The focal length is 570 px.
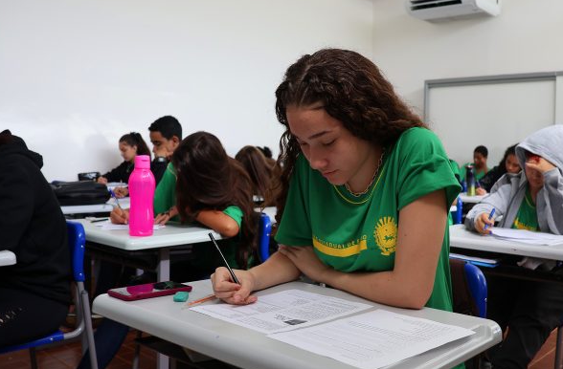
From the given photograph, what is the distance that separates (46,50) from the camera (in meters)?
5.20

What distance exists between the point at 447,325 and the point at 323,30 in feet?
23.6

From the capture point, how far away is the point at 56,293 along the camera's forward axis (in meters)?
1.83

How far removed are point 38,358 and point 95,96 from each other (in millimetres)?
3224

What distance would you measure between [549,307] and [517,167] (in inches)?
107

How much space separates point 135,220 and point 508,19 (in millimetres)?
6475

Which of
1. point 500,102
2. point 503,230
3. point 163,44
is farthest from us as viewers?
point 500,102

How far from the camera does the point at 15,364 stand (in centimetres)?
280

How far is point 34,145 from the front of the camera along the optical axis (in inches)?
203

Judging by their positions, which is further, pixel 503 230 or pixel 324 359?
pixel 503 230

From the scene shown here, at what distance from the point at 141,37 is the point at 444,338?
18.1ft

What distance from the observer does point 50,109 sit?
5.26m

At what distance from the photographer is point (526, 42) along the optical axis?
6927mm

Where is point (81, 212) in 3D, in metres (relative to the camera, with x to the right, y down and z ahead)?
(-1.19, 0.17, 3.45)

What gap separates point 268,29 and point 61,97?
2.75 m

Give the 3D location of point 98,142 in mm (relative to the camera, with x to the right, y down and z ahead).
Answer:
(-1776, -405, 5589)

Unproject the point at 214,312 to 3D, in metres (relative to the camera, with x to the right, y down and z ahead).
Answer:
(-0.12, 0.23, 1.04)

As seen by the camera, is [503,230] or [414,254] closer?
[414,254]

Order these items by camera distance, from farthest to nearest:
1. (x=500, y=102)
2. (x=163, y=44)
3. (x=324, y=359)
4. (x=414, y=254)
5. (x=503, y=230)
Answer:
(x=500, y=102)
(x=163, y=44)
(x=503, y=230)
(x=414, y=254)
(x=324, y=359)

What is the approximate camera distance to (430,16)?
746cm

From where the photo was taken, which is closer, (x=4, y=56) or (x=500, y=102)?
(x=4, y=56)

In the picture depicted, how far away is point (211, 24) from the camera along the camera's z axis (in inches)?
252

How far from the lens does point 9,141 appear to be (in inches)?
72.9
